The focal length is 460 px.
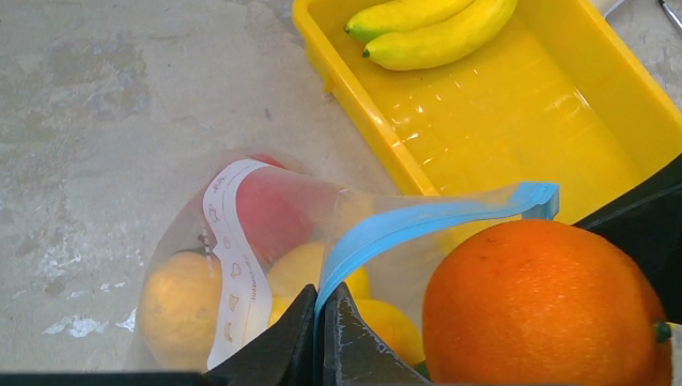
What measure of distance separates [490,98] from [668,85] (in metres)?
0.21

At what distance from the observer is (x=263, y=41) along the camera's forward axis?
1.380 feet

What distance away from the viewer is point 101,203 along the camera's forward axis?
35.5 centimetres

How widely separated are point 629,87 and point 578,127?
0.05m

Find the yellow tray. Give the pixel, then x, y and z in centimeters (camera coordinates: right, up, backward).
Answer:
(531, 123), at (18.1, 6.6, -43.4)

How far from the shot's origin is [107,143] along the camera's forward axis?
1.214 feet

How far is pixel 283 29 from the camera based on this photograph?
1.404ft

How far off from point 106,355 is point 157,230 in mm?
96

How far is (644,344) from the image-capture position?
11.5cm

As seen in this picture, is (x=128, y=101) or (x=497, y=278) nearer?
(x=497, y=278)

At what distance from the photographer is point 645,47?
48.8 centimetres

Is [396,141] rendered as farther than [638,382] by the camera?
Yes

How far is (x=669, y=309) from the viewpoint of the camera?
0.529ft

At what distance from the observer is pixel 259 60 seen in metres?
0.41

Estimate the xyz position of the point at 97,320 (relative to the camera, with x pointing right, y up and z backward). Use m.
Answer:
(-0.175, -0.092, -0.328)

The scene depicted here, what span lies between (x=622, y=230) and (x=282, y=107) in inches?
11.94

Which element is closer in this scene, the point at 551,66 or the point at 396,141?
the point at 396,141

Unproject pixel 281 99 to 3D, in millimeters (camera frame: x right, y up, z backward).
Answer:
(-52, 80, -405)
